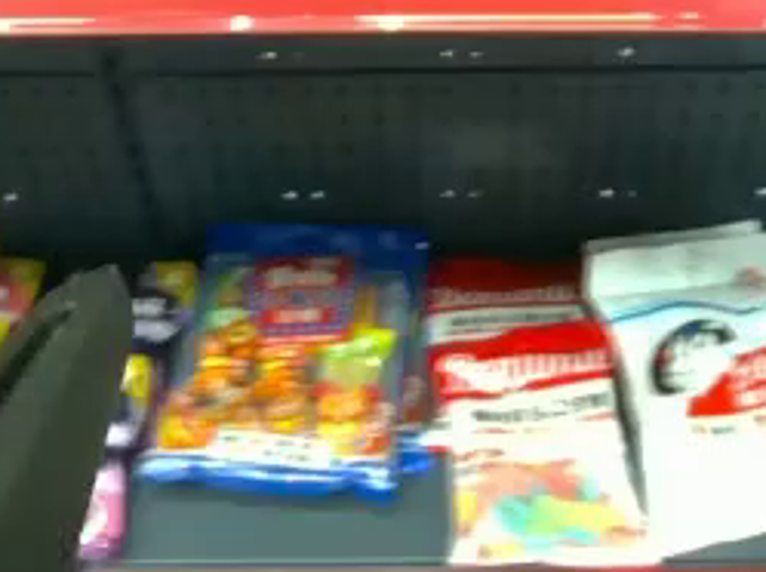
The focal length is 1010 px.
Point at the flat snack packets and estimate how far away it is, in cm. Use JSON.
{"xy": [275, 361], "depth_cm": 68.4}
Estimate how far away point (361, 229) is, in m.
0.775
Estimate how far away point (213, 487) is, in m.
0.644
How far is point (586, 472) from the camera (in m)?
0.633
